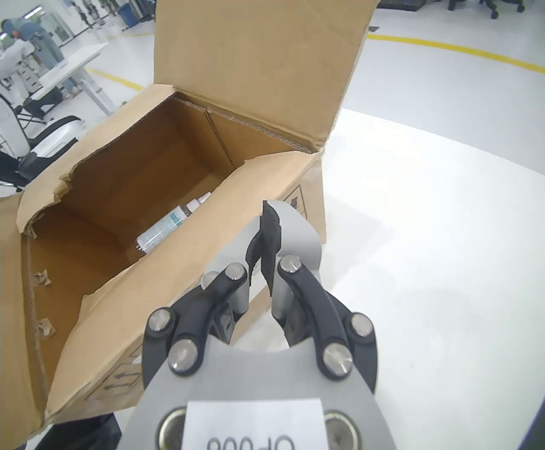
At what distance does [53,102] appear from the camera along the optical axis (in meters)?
3.122

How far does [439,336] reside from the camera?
0.618 feet

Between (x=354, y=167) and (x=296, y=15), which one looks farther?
(x=354, y=167)

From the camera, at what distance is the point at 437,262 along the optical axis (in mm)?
219

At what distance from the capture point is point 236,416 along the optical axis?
4.7cm

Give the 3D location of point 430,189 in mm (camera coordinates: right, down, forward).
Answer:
(226, -42, 259)

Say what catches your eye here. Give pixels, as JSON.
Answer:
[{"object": "bottle", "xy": [167, 226]}]

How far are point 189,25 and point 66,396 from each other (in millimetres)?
329

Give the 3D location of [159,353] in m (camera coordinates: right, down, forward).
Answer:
(-0.032, 0.041, 0.062)

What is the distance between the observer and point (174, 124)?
12.28 inches

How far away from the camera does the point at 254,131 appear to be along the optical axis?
0.613 ft

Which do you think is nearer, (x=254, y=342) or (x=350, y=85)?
(x=254, y=342)

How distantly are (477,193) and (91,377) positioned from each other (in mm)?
418

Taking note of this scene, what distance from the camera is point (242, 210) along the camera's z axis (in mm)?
140

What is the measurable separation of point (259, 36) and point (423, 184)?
0.267 m

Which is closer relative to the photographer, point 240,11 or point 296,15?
point 296,15

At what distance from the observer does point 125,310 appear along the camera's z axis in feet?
0.467

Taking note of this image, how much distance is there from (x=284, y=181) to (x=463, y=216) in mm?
250
